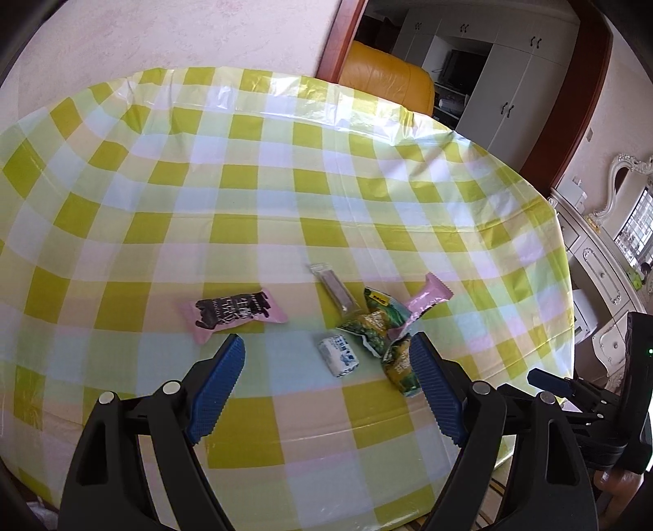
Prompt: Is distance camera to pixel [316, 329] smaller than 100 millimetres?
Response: no

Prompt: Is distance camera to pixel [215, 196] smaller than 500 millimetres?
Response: yes

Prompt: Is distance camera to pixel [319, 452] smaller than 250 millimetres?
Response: yes

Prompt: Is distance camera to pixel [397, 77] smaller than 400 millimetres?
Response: no

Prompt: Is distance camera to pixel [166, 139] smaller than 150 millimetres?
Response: no

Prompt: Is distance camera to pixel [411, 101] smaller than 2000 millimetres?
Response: yes

